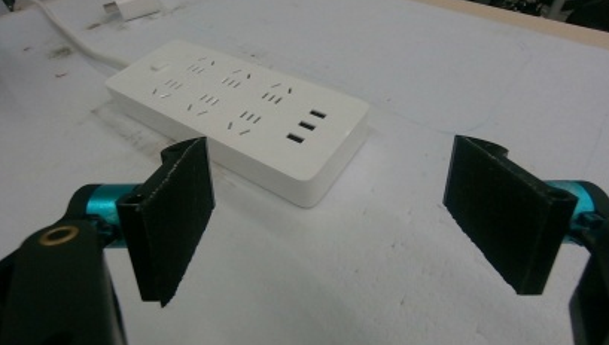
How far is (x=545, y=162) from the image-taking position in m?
0.222

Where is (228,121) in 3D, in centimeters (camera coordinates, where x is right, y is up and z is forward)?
(-5.4, 3.6, 22.9)

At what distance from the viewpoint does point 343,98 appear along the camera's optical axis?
9.26 inches

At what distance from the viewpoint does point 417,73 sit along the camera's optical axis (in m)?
0.301

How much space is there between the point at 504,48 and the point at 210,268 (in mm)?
336

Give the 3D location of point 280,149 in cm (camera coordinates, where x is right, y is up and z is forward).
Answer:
(-1.5, 1.5, 20.8)

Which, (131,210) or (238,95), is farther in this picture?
(238,95)

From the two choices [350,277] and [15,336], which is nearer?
[15,336]

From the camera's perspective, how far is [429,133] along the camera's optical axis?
249mm

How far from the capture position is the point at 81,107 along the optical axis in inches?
11.92

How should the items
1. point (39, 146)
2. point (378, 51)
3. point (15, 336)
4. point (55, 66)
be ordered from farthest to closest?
point (55, 66), point (378, 51), point (39, 146), point (15, 336)

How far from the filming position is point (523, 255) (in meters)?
0.080

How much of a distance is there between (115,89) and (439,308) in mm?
284

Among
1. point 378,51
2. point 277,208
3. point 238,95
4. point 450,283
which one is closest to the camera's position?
point 450,283

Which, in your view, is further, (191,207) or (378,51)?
(378,51)

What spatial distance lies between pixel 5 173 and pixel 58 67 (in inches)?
6.28

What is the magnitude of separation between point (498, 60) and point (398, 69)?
0.095 m

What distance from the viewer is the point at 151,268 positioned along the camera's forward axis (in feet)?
0.248

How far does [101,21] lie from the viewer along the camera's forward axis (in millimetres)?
428

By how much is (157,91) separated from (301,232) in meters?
0.167

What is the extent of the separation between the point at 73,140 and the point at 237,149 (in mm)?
165

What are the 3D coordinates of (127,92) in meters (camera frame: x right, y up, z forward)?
(-0.144, 0.065, 0.262)

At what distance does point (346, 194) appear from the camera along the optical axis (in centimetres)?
21.7
